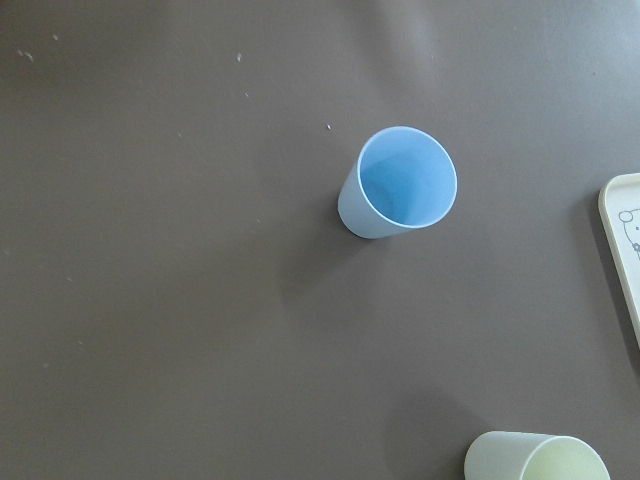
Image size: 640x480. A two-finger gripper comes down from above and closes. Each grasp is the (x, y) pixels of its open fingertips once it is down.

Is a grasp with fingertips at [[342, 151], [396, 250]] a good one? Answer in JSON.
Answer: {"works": true}

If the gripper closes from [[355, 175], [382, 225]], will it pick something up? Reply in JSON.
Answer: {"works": false, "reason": "too_narrow"}

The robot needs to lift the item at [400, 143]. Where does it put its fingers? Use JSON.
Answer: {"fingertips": [[354, 144], [429, 235]]}

